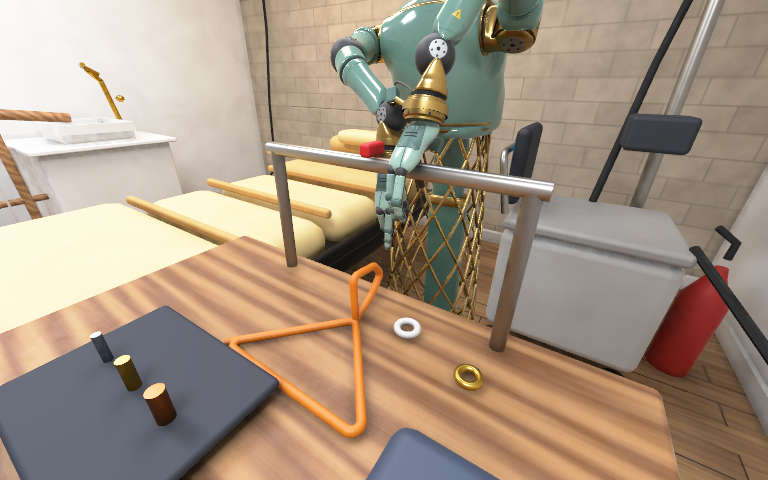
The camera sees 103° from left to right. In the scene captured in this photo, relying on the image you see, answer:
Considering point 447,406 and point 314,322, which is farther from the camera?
point 314,322

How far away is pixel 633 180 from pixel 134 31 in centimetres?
398.8

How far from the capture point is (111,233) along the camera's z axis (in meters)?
1.006

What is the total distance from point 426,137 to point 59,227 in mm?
1321

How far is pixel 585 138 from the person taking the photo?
2.067 metres

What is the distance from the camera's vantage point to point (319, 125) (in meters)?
3.223

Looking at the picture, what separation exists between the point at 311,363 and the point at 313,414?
3.33 inches

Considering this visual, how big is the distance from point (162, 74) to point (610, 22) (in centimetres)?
349.3

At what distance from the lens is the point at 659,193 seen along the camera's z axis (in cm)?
196.8

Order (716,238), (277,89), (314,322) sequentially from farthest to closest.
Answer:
(277,89) → (716,238) → (314,322)

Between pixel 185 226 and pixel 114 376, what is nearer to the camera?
pixel 114 376

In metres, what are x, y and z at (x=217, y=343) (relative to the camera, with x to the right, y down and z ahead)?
(-0.254, 0.158, 0.467)

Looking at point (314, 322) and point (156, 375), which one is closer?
point (156, 375)

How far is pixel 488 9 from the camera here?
62.0 cm

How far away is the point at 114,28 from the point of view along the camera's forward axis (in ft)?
7.985

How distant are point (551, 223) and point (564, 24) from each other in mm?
1519

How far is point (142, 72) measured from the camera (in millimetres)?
2650

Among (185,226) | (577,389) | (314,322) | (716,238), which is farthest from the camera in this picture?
(716,238)

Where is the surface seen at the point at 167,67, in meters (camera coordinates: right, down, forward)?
(-1.980, -1.578, 2.794)

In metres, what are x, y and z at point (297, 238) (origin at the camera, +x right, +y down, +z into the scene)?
(-0.325, -0.006, 1.149)

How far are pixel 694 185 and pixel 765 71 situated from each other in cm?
61.3

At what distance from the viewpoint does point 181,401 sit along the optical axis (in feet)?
1.246

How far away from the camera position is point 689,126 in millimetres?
1164
